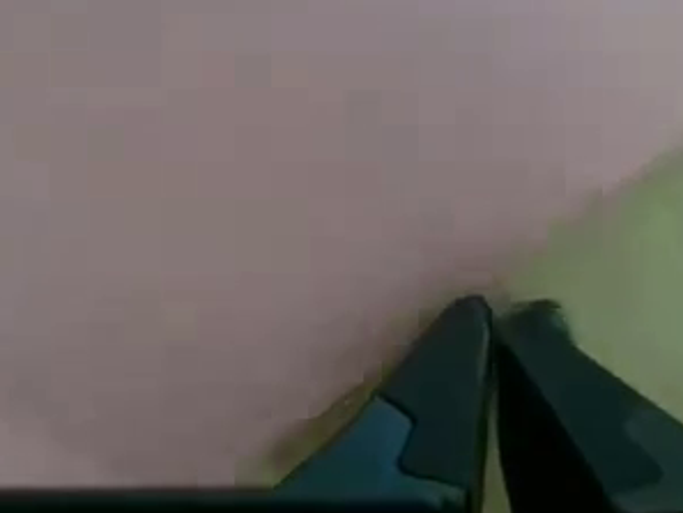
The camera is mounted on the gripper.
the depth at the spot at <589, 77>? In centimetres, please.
11 centimetres
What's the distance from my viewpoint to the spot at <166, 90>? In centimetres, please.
12 centimetres
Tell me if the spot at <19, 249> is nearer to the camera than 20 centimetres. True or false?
true
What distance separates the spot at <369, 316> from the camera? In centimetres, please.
11 centimetres
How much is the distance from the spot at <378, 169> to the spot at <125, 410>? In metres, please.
0.05 metres
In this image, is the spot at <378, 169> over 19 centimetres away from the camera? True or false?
false
